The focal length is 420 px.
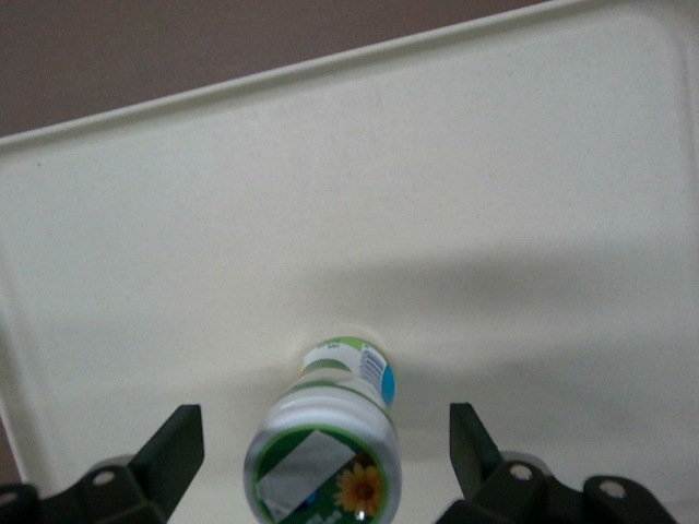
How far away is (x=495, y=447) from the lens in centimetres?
10.8

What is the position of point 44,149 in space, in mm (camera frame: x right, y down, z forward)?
(-166, -61, 223)

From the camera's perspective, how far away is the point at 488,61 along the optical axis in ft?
0.650

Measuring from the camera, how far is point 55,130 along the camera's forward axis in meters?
0.221

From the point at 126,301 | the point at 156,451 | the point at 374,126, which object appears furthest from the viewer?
the point at 126,301

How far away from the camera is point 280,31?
0.673ft

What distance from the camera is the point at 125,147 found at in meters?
0.219

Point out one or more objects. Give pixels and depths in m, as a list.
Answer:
- green gum (328, 453): 0.133 m

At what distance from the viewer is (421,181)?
20.8cm

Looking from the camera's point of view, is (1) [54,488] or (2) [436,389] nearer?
(2) [436,389]

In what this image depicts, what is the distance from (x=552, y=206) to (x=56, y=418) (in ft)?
0.980

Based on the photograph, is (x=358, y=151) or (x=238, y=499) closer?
(x=358, y=151)

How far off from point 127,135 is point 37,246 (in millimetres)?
82

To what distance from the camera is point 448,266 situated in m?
0.213

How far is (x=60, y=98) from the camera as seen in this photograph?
0.220m

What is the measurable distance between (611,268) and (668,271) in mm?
27

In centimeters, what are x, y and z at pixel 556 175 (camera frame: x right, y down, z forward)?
(9.7, -4.2, 20.2)

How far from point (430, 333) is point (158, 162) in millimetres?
167
